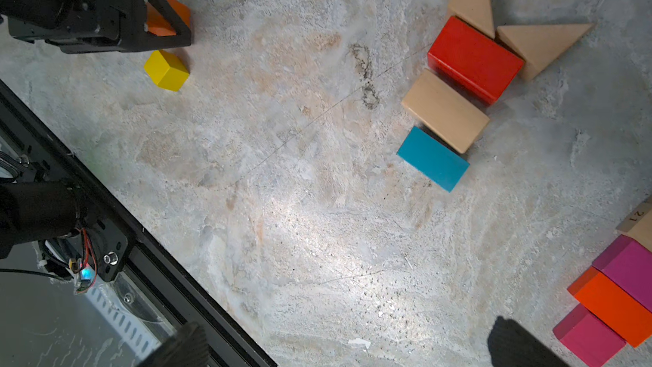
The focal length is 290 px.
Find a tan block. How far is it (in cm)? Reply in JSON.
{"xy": [445, 110], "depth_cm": 21.3}
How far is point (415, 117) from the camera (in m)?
0.227
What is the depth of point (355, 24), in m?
0.256
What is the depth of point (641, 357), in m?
0.216
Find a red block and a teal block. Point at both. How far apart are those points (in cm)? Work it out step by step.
Red block: at (475, 59), depth ~ 20.7 cm
Teal block: at (432, 157), depth ~ 22.4 cm
Gap across the image ~ 6.7 cm
Depth gap = 22.4 - 20.7 = 1.7 cm
Straight-line distance = sqrt(gap across the image**2 + depth gap**2) = sqrt(6.7**2 + 1.7**2) = 6.9 cm
